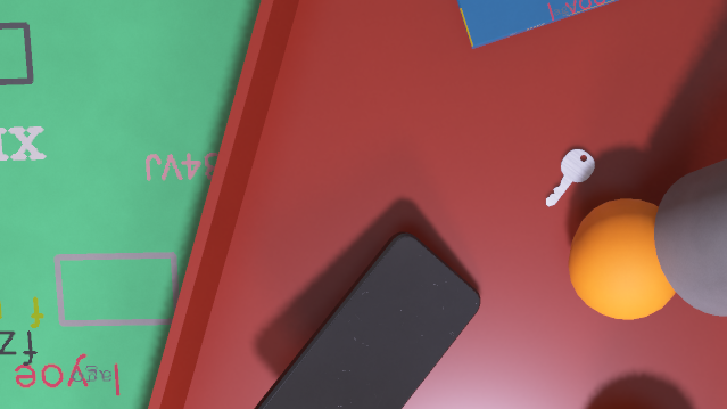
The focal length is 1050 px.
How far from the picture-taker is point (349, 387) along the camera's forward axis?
1.940 feet

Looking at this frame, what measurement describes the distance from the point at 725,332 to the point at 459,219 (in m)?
0.17

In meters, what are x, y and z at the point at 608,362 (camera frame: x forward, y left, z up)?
(0.615, -0.145, -0.094)

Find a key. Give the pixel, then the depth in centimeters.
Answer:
(572,172), 60.2 centimeters

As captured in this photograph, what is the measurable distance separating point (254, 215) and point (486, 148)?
143 millimetres

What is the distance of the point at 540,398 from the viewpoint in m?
0.62

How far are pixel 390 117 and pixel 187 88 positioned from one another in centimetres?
12.2

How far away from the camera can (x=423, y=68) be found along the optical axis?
60.6 cm

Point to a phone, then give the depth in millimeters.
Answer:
(363,363), 592 millimeters

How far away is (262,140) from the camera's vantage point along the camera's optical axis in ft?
2.04

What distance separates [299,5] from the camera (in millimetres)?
609

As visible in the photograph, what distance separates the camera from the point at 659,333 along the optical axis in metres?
0.61

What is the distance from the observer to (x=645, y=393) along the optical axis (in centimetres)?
61.5

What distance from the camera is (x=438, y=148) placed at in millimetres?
611

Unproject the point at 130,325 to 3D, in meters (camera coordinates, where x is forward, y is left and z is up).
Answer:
(0.645, 0.142, -0.074)
